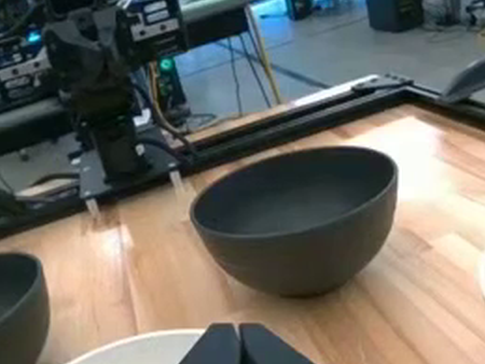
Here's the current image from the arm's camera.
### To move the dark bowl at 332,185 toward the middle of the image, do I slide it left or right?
Left

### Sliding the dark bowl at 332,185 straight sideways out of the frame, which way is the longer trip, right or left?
Left

